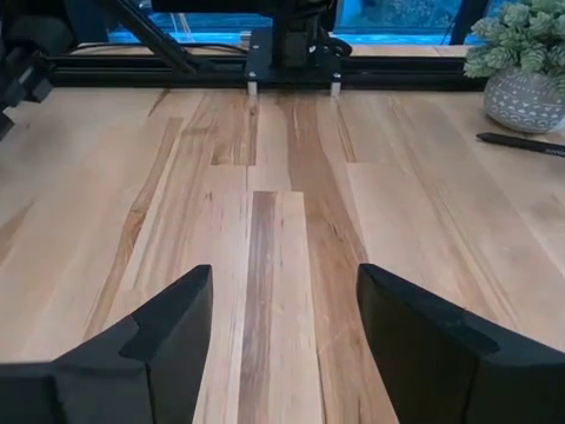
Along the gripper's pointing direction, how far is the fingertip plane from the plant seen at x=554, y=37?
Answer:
10.8 inches.
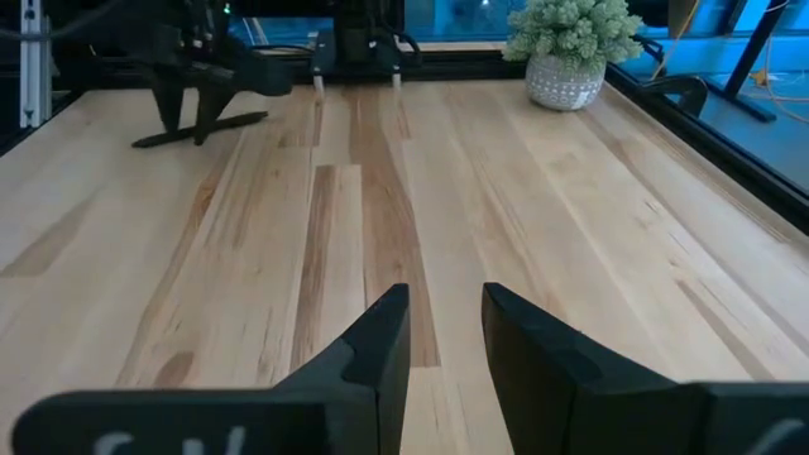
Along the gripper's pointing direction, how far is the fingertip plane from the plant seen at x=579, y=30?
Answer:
14.9 inches.
